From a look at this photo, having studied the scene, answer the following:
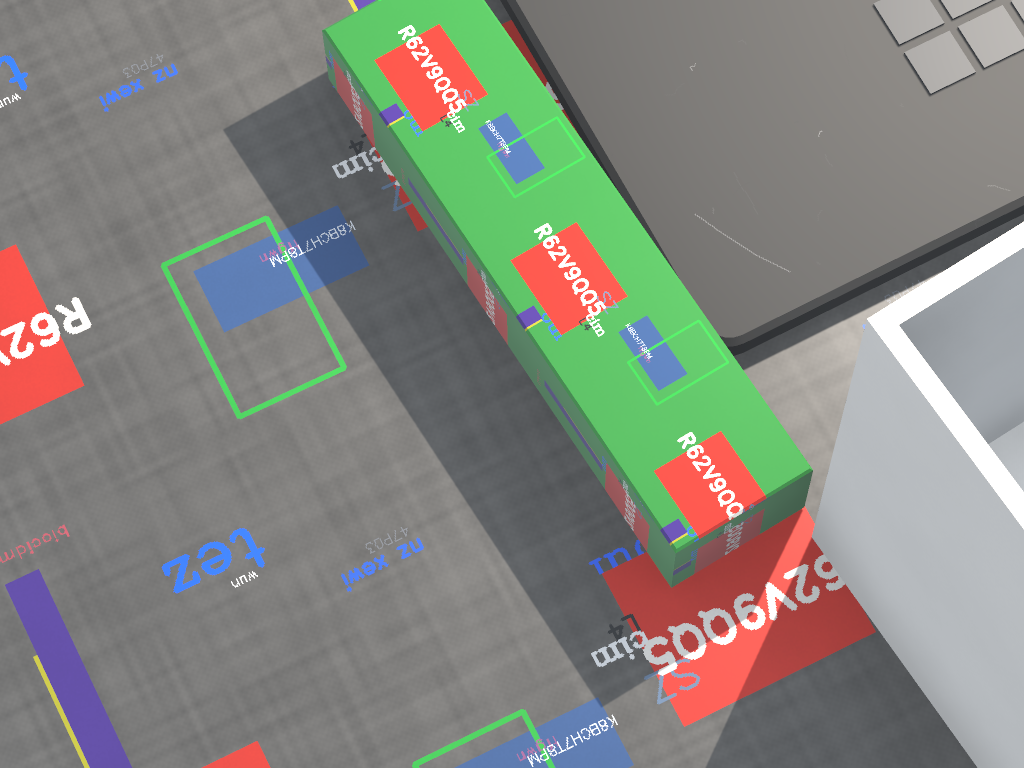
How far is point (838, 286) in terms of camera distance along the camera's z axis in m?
0.947

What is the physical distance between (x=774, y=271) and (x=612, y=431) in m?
0.080

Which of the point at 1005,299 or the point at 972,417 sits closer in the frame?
the point at 1005,299

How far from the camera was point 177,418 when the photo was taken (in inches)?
37.27

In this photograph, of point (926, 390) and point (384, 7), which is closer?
point (926, 390)

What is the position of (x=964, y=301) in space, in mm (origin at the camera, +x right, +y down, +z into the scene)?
(113, -21, 789)

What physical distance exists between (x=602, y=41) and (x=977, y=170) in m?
0.121

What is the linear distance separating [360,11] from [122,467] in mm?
155

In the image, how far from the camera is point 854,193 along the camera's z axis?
958 millimetres

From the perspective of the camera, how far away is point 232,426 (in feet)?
3.103

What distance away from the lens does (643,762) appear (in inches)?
35.74

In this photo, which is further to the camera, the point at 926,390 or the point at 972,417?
the point at 972,417

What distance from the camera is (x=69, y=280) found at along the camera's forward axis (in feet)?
3.160

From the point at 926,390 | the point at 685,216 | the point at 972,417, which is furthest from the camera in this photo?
the point at 685,216

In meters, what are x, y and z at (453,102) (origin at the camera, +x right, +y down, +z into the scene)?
(-0.017, -0.084, 0.945)

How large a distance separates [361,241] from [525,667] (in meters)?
0.144

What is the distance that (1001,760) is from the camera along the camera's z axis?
0.880 m

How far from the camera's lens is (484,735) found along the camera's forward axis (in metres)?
0.911

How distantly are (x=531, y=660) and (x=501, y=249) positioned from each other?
0.120 meters

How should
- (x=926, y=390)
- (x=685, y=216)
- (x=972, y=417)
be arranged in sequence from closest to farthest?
(x=926, y=390), (x=972, y=417), (x=685, y=216)

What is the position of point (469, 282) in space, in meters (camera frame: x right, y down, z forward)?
(-0.013, -0.031, 0.956)

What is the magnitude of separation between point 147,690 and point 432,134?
184 millimetres

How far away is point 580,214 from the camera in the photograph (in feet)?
3.057
